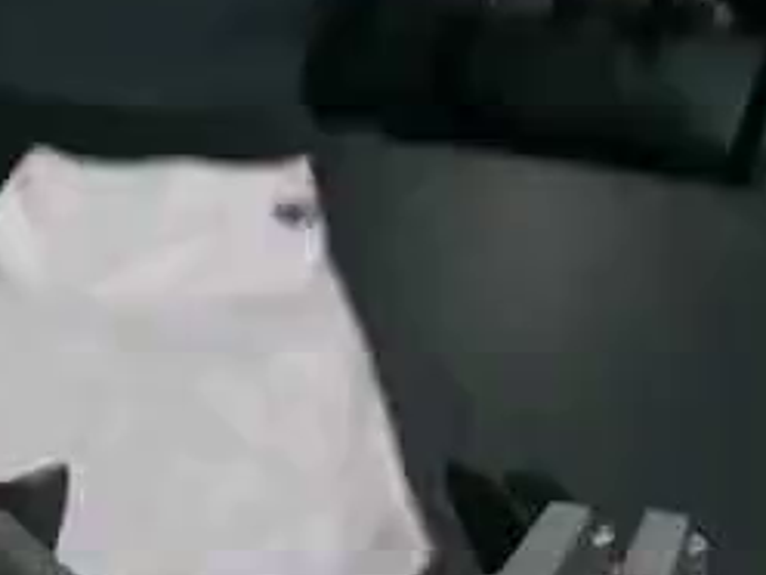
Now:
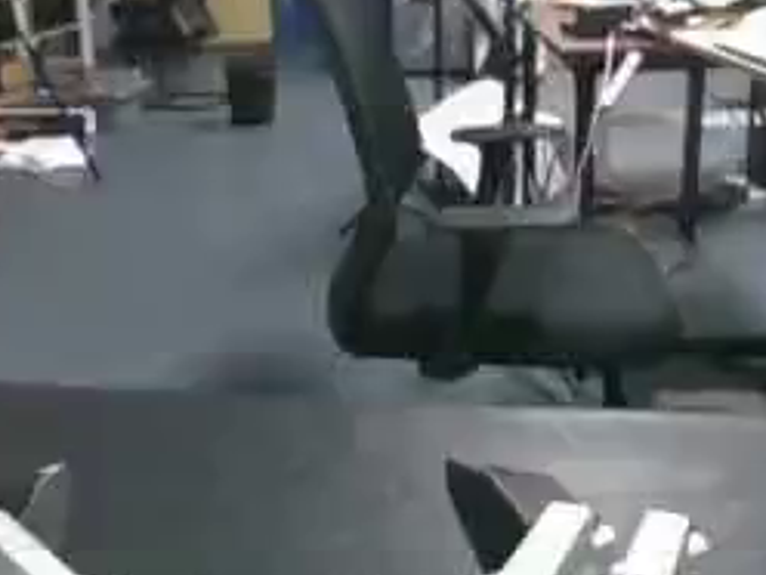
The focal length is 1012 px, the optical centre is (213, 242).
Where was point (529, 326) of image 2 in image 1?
[492, 113]
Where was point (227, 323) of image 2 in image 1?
[194, 79]
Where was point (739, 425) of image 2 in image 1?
[653, 184]
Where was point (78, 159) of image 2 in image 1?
out of view
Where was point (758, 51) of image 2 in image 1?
out of view
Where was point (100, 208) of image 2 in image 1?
out of view
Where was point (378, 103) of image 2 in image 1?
out of view
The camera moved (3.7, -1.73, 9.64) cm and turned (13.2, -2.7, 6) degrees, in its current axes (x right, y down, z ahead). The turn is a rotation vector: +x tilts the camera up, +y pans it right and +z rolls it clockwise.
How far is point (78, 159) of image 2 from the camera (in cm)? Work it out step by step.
Same point in image 1: out of view, so can't triangulate
Estimated depth ≈ 482.5 cm
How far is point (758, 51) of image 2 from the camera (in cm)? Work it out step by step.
Same point in image 1: out of view, so can't triangulate
Estimated depth ≈ 157.7 cm
